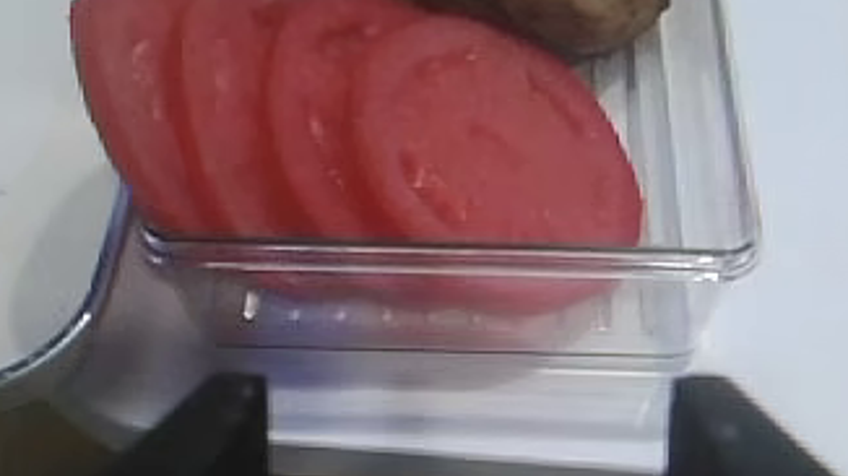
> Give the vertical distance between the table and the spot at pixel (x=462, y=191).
It's 3 centimeters up.
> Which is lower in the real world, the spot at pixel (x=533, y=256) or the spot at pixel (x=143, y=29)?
The spot at pixel (x=533, y=256) is lower.
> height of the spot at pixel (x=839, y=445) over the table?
It's 0 centimeters up.
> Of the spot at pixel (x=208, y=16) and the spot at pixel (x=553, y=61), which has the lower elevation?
The spot at pixel (x=553, y=61) is lower.
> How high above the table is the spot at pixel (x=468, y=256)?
Its height is 5 centimeters.
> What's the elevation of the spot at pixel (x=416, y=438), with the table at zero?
Its height is 0 centimeters.
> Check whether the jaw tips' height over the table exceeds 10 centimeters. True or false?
True
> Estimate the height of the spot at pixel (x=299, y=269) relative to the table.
It's 4 centimeters up.
